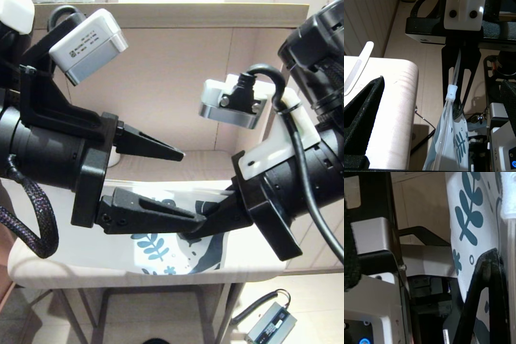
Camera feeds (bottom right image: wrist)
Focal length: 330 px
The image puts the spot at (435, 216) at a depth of 1211 millimeters.
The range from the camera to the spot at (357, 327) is 509 millimeters.
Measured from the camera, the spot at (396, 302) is 486 millimeters away.
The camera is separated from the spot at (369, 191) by 549 millimeters.
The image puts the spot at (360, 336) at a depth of 510 millimeters.
